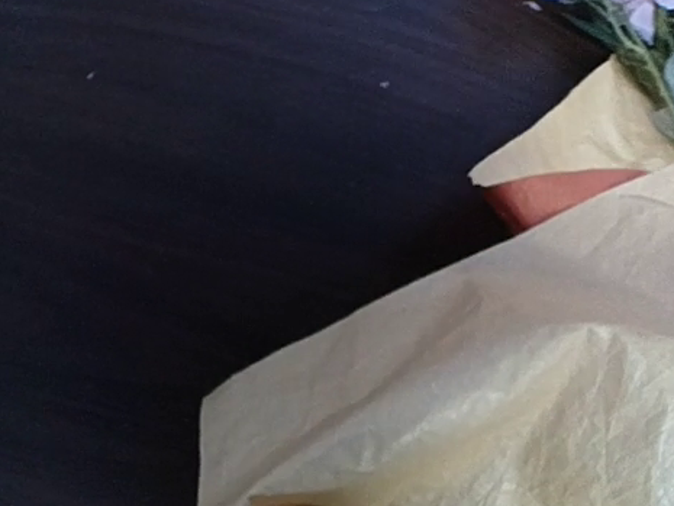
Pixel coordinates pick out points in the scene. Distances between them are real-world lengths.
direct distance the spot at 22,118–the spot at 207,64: 8cm
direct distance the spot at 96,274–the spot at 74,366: 3cm
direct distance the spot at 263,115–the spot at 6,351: 14cm
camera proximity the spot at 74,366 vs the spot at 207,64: the spot at 74,366
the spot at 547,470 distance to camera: 11cm
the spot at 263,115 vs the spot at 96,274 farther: the spot at 263,115
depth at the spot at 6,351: 14cm
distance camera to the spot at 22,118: 17cm
